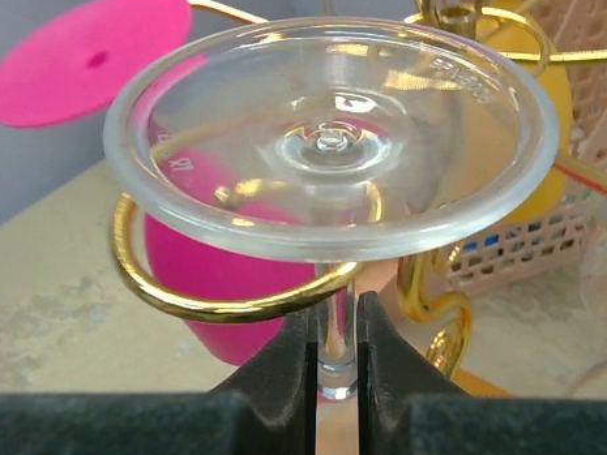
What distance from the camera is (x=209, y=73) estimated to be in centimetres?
11.6

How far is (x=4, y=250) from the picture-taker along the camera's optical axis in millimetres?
628

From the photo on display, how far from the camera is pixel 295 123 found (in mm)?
110

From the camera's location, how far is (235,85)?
4.54 inches

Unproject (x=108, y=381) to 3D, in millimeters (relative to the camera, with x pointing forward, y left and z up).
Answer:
(475, 177, -141)

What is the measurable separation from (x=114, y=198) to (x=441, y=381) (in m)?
0.644

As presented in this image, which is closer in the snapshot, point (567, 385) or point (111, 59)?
point (111, 59)

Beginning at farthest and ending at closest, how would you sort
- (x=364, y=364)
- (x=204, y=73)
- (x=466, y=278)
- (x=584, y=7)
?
1. (x=466, y=278)
2. (x=584, y=7)
3. (x=204, y=73)
4. (x=364, y=364)

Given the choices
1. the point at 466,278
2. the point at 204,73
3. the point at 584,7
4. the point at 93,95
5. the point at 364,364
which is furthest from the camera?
the point at 466,278

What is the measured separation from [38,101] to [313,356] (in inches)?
5.06

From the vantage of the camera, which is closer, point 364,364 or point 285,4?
point 364,364

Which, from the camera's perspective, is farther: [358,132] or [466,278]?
[466,278]

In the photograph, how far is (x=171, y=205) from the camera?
8.2cm

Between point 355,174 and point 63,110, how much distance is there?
4.12 inches

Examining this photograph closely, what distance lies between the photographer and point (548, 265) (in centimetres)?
47.0

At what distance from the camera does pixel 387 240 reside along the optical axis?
0.244ft

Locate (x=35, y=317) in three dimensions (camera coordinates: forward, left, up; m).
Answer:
(0.546, 0.276, -0.094)

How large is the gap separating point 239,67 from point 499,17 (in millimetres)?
97

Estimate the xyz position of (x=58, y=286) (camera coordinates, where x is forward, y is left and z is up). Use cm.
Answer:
(57.3, 26.5, -6.4)

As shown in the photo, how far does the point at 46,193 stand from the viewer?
0.733 meters

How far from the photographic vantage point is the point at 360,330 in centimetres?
11.1

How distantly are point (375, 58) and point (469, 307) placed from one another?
197 mm
